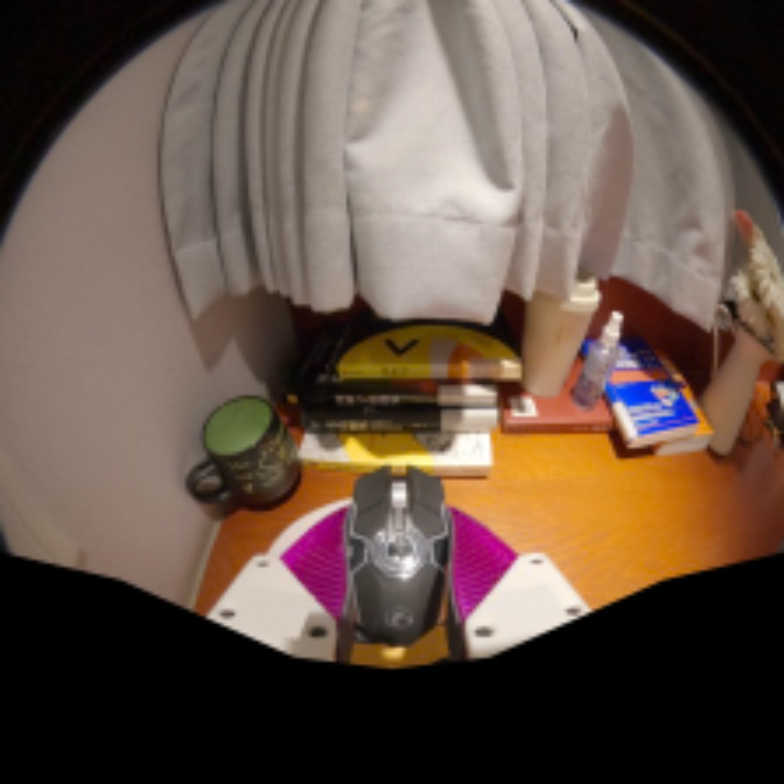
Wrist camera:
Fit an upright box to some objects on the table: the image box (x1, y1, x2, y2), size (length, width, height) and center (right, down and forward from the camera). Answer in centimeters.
- dark green mug: [186, 396, 301, 511]; [11.0, 8.2, 10.0]; [-14.7, 8.3, 28.6] cm

